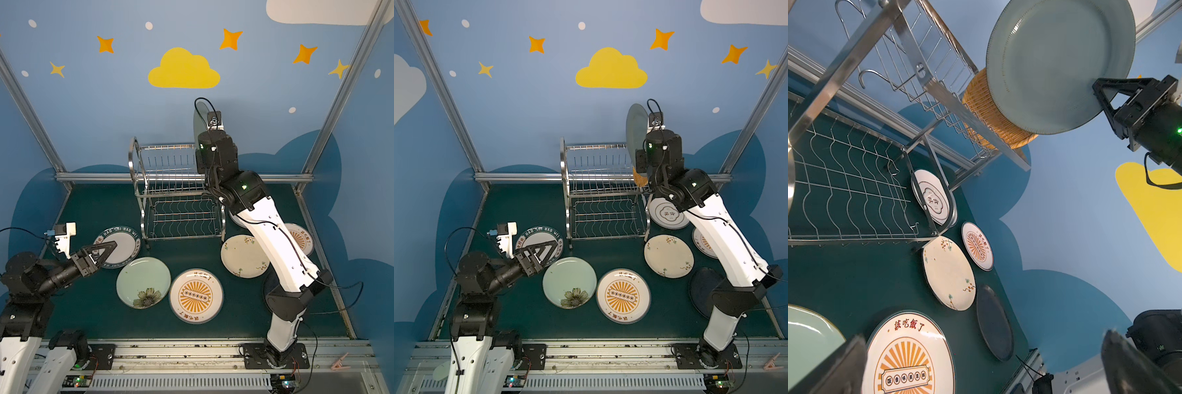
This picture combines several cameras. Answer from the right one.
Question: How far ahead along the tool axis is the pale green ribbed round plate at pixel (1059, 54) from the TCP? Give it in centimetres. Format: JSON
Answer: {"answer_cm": 35.0}

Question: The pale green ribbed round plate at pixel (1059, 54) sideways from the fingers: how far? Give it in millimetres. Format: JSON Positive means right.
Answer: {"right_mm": 114}

